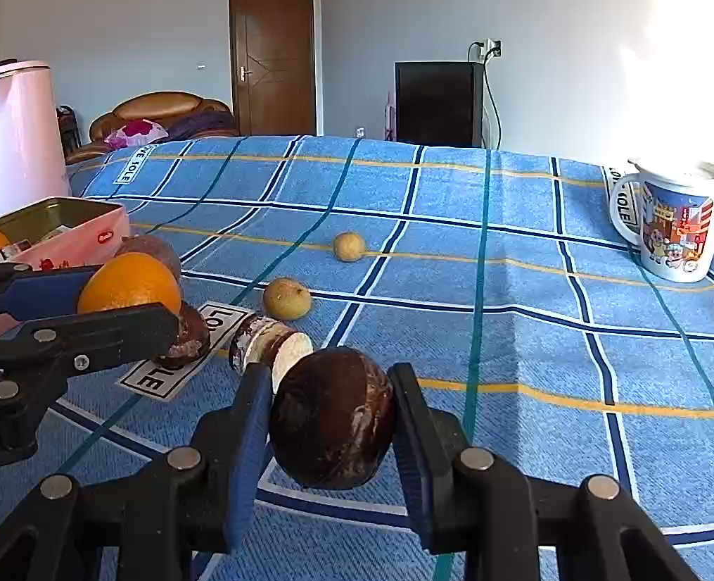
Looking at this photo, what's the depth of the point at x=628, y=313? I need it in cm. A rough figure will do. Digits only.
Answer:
27
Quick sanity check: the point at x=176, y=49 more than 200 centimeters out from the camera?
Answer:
yep
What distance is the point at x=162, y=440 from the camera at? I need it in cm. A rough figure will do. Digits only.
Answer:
17
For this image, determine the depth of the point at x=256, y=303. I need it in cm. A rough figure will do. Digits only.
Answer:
28
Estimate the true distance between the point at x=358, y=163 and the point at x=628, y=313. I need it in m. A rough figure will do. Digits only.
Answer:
0.32
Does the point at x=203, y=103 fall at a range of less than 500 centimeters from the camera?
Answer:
yep
